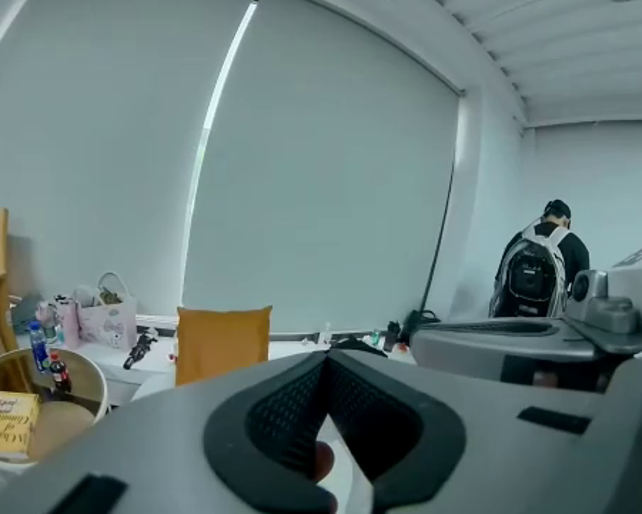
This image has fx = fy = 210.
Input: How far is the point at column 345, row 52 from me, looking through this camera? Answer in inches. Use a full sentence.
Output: The z-distance from the camera to the point at column 345, row 52 is 40.3 inches.
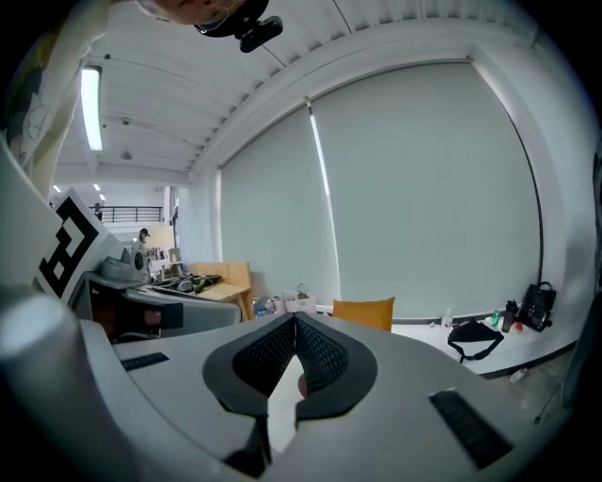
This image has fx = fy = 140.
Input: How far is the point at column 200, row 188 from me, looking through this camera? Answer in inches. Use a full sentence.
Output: The z-distance from the camera to the point at column 200, row 188 is 82.9 inches.
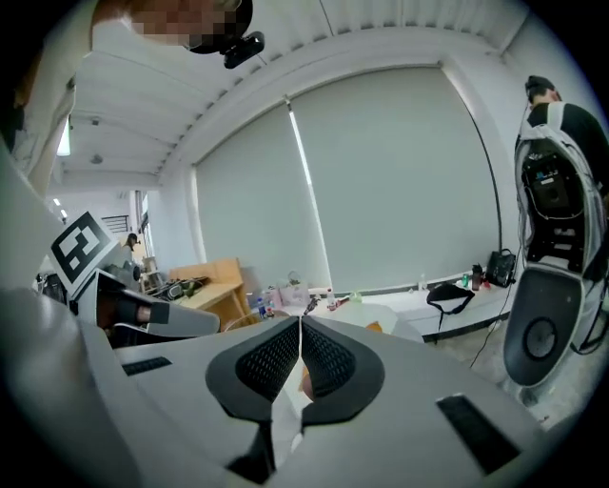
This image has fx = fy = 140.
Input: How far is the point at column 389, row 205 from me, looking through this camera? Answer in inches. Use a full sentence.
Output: The z-distance from the camera to the point at column 389, row 205 is 41.7 inches.
